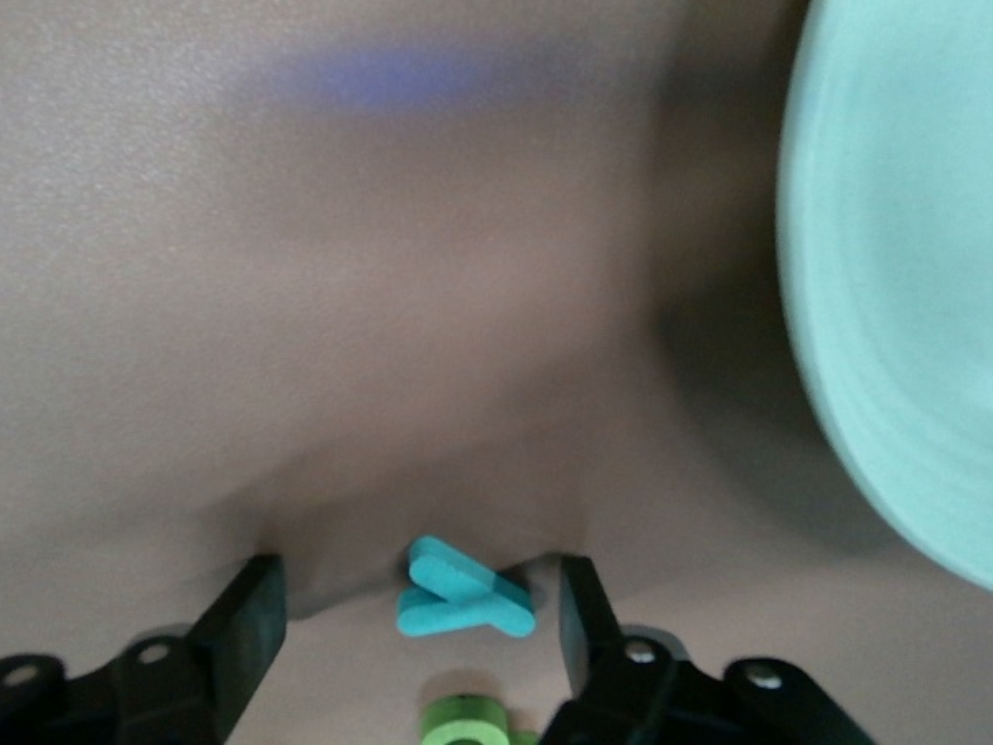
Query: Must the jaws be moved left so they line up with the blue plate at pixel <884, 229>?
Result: nope
